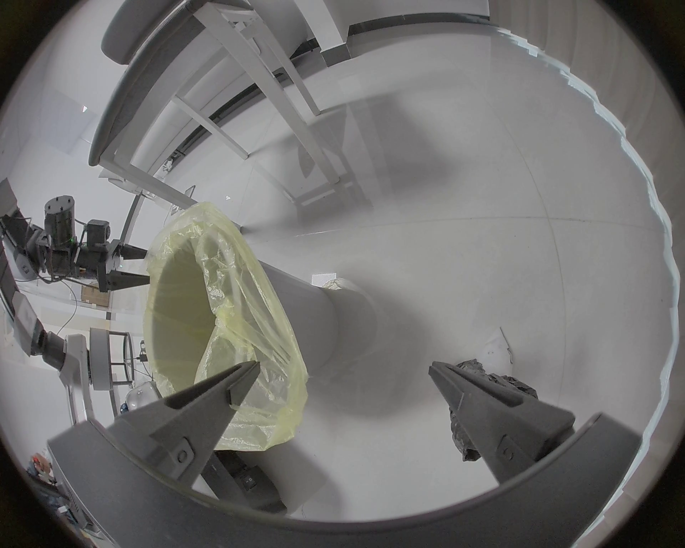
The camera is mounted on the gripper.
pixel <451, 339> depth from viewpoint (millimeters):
260
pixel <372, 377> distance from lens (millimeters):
292
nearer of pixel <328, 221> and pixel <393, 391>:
pixel <393, 391>
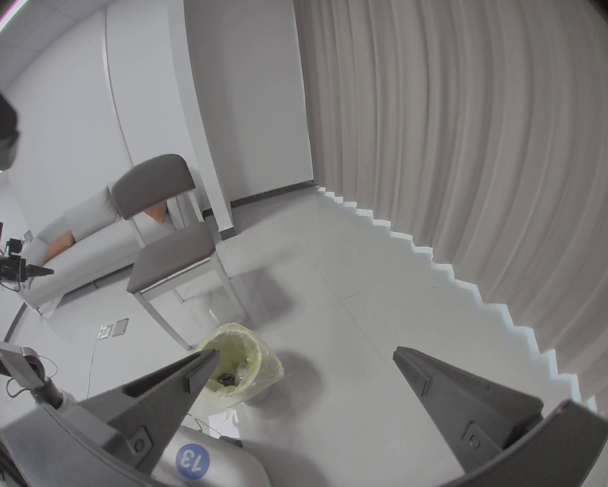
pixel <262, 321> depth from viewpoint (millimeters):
870
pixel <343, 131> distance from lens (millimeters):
1483
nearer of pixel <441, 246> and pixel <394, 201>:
pixel <441, 246>
